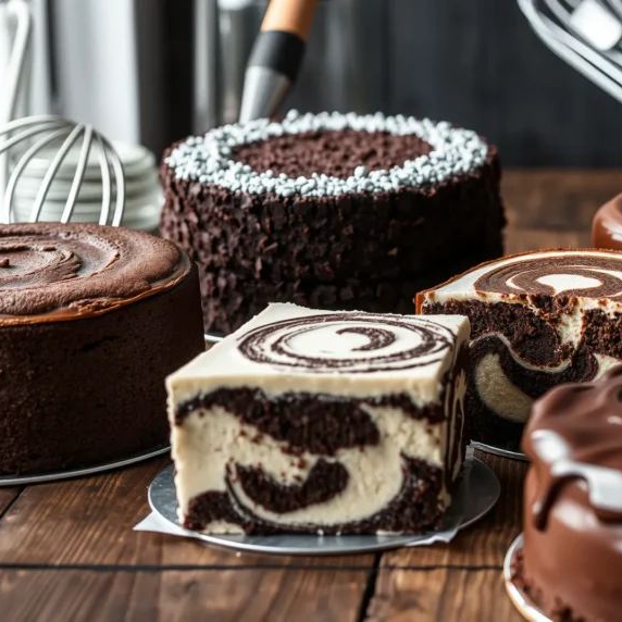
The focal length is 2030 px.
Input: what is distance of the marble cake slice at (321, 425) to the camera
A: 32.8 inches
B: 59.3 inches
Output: A
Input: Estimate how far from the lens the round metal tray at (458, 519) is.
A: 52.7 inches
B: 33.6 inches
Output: B
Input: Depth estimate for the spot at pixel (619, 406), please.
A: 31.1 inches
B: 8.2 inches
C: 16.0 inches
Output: A
